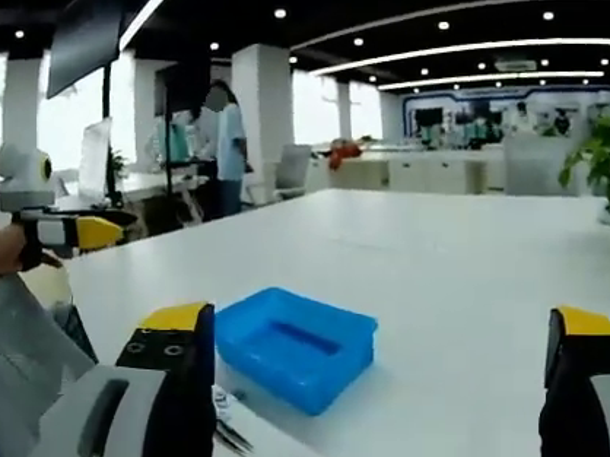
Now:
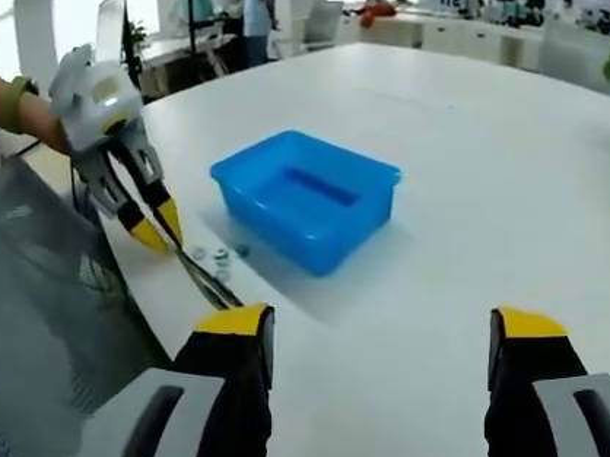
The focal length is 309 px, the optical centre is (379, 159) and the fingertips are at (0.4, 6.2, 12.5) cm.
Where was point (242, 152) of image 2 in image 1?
[231, 307]
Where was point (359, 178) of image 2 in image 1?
[341, 329]
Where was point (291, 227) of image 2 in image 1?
[283, 374]
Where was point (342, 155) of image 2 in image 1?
[323, 309]
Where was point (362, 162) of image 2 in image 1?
[342, 315]
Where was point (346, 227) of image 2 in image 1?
[333, 372]
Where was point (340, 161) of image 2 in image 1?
[322, 314]
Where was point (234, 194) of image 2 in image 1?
[227, 345]
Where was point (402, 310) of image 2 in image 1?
[392, 437]
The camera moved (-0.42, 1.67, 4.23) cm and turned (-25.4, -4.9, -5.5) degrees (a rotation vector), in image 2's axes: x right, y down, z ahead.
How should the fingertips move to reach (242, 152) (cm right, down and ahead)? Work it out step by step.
Same point in image 1: (231, 307)
Lens distortion: too large to triangulate
Depth by eye: about 31.9 cm
Right of the camera: about -15.1 cm
Down from the camera: about -0.8 cm
Offset = (right, down, depth) - fingertips = (-15.1, -0.8, 31.9) - (0.4, 6.2, 12.5) = (-15.5, -7.0, 19.4) cm
Is that point where the fingertips would close? no
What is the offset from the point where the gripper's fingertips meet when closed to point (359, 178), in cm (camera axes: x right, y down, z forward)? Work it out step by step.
Same point in image 1: (341, 329)
Lens distortion: too large to triangulate
Depth by eye: about 31.6 cm
Right of the camera = (x - centre x) * depth / focal length = (359 - 379) * 31.6 / 309 = -2.0 cm
Down from the camera = (y - centre y) * depth / focal length = (178 - 159) * 31.6 / 309 = 1.9 cm
Offset = (right, down, depth) - fingertips = (-2.0, 1.9, 31.6) - (0.4, 6.2, 12.5) = (-2.4, -4.3, 19.1) cm
Is that point where the fingertips would close? no
